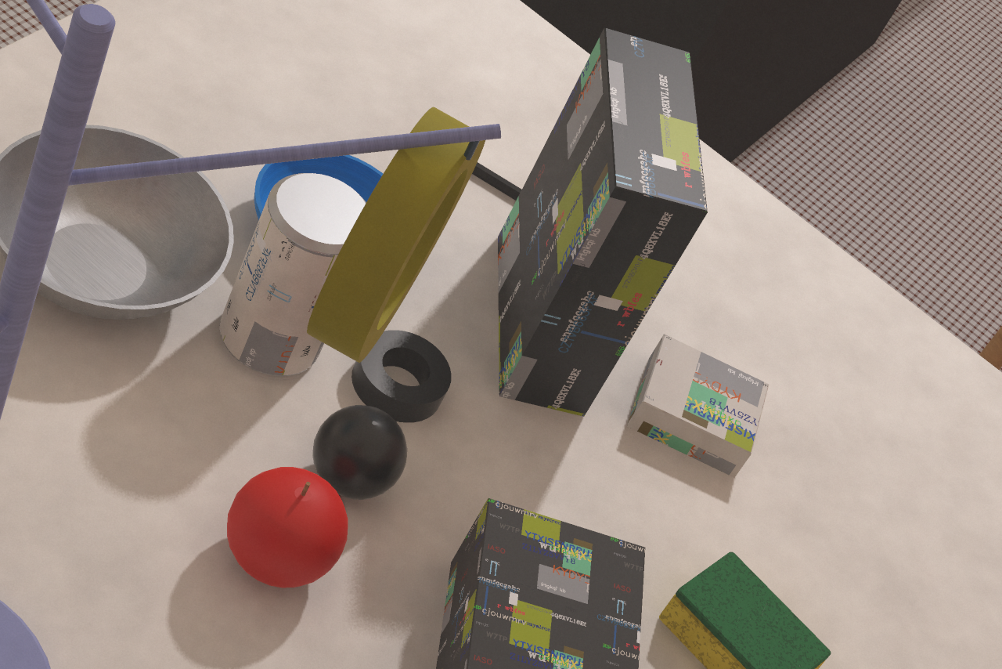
distance camera the spot at pixel x=537, y=625
Answer: Roughly 1.14 m.
Which of the ball at x=360, y=451 or the spot at pixel x=445, y=220 is the shorter distance from the camera?
Answer: The spot at pixel x=445, y=220 is closer.
Next: the spot at pixel x=315, y=139 or the spot at pixel x=68, y=526, which is closer to the camera?
Answer: That's the spot at pixel x=68, y=526.
Is distance camera to the bowl at x=124, y=229 smaller than 2.1 m? Return a boolean.
Answer: true
Tell me the distance from the viewpoint to the spot at pixel x=369, y=623.
Answer: About 1.19 m from the camera.
Distance of the spot at pixel x=124, y=269 from the lens?
Answer: Roughly 1.30 m.
